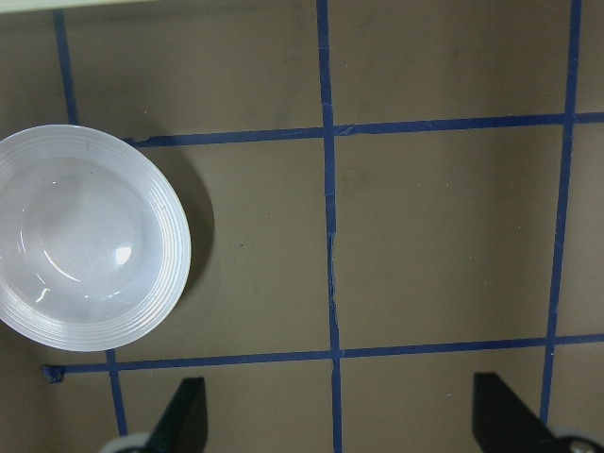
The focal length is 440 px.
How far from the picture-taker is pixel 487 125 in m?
0.430

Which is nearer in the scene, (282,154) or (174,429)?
(174,429)

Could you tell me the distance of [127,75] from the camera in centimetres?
41.5

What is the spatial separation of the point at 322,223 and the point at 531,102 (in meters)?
0.235

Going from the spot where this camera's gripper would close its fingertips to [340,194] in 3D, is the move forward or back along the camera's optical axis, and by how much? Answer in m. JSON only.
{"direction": "forward", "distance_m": 0.283}

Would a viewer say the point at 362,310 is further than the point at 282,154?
Yes

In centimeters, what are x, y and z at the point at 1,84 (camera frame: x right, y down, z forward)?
(-28.8, -13.5, 41.5)

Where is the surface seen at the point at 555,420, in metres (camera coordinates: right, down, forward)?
(0.291, 0.225, 0.505)

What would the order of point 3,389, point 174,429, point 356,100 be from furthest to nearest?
point 3,389 > point 356,100 > point 174,429

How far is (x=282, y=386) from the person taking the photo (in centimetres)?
49.0

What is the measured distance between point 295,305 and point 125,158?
0.734ft

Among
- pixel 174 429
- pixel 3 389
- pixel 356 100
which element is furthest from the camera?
pixel 3 389

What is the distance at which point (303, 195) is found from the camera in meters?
0.443

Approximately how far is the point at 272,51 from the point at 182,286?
0.241m

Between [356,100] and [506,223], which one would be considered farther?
[506,223]

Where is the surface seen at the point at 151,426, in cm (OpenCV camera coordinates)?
(-17.4, 22.8, 49.9)

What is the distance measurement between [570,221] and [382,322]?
0.220 metres

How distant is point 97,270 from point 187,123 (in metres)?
0.178

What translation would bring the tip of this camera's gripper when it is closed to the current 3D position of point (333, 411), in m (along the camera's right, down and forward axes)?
(0.022, 0.153, 0.338)

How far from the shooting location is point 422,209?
0.448 metres

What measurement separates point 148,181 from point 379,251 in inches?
9.36

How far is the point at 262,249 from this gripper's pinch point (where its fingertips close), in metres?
0.302

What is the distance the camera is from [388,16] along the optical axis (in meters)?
0.407

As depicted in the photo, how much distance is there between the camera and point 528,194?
0.446 meters

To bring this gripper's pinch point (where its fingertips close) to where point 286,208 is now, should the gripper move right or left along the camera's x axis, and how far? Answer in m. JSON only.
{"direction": "left", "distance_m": 0.030}

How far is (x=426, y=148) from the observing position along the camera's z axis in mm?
434

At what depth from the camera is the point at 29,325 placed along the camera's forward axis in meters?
0.437
